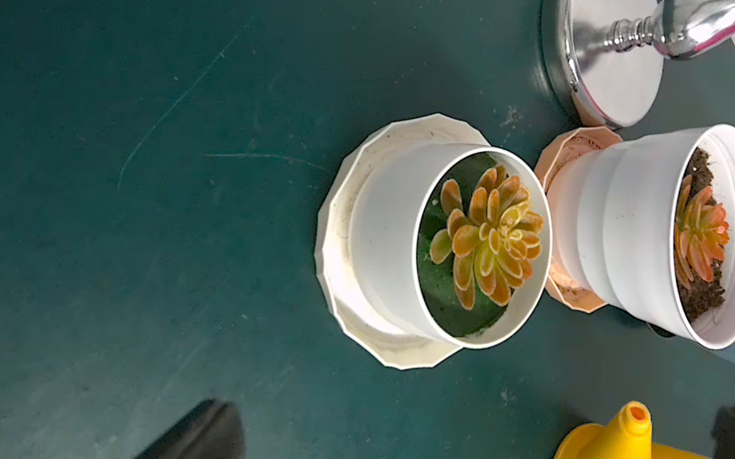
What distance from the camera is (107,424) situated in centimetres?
24.5

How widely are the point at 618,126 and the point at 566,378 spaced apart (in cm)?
19.4

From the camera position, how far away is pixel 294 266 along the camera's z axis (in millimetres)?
273

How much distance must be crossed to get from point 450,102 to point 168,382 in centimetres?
20.0

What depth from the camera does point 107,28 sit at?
0.225 m

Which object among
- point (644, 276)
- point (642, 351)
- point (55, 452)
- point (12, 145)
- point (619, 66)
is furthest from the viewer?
point (642, 351)

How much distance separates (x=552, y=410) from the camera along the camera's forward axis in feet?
1.255

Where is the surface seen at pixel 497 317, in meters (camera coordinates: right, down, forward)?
(0.069, 0.043, 0.258)

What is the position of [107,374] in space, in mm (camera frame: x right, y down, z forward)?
(-101, 52, 242)

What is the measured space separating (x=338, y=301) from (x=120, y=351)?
0.091m

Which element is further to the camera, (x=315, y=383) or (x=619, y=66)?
(x=619, y=66)

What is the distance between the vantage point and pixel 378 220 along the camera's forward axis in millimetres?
241

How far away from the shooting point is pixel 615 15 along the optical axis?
35.0 cm

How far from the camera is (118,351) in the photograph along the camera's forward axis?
9.57 inches

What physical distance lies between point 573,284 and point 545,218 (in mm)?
150

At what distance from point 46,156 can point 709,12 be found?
373mm

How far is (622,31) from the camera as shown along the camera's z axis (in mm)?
343

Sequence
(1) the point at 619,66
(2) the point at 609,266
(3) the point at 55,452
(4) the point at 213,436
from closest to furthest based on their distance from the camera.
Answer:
1. (4) the point at 213,436
2. (3) the point at 55,452
3. (2) the point at 609,266
4. (1) the point at 619,66

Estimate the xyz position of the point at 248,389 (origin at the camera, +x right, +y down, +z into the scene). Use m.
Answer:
(-0.052, 0.069, 0.269)

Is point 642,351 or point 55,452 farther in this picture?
point 642,351

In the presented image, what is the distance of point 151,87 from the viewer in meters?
0.235

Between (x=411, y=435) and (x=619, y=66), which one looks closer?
(x=411, y=435)

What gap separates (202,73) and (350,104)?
0.074m
